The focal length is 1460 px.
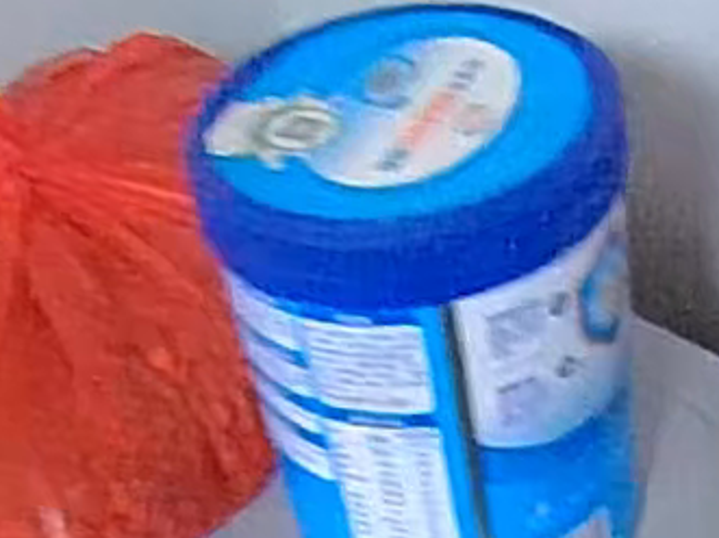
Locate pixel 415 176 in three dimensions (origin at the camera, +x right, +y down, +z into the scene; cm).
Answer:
(1.6, -2.6, 40.8)

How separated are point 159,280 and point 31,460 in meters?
0.09

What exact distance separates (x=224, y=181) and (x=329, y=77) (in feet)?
0.20

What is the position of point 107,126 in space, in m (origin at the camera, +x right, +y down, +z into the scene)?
(-0.103, -0.059, 0.626)

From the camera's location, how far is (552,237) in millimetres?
409

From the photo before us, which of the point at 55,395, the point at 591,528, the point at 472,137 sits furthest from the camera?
the point at 55,395

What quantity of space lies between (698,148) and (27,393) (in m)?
0.36

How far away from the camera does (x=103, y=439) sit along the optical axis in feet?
1.72

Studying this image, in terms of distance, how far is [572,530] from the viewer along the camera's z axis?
1.555 feet

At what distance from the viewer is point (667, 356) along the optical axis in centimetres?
56.3

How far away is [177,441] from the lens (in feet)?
1.76

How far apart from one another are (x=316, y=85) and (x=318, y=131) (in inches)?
1.04

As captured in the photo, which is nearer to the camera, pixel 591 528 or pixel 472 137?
pixel 472 137

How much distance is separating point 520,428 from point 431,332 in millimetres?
49

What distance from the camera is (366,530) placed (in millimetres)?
465

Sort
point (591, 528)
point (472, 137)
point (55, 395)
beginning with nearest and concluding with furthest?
point (472, 137) < point (591, 528) < point (55, 395)

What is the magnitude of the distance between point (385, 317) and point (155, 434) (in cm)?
16.0

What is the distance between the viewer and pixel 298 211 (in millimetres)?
409

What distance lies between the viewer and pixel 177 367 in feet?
1.79

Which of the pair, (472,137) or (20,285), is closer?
(472,137)

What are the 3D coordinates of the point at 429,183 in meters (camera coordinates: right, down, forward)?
(0.019, -0.024, 0.406)

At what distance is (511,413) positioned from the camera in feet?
1.40

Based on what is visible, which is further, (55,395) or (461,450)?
(55,395)
